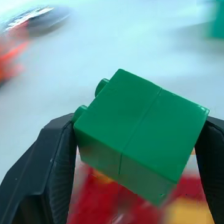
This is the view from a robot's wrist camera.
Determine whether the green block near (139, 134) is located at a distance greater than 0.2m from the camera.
no
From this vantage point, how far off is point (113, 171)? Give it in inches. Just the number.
3.9
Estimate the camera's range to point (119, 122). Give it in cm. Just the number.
9.0
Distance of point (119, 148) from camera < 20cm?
yes
